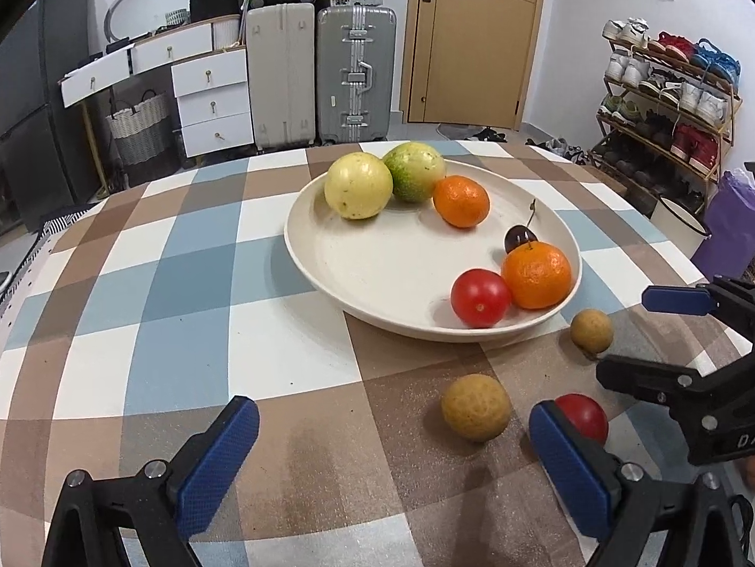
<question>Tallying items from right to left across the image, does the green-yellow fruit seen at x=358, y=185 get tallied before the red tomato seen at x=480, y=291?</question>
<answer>No</answer>
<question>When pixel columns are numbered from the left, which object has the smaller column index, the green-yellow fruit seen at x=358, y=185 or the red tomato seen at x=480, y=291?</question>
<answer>The green-yellow fruit</answer>
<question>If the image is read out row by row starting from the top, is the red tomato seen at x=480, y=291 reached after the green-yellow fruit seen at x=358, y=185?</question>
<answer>Yes</answer>
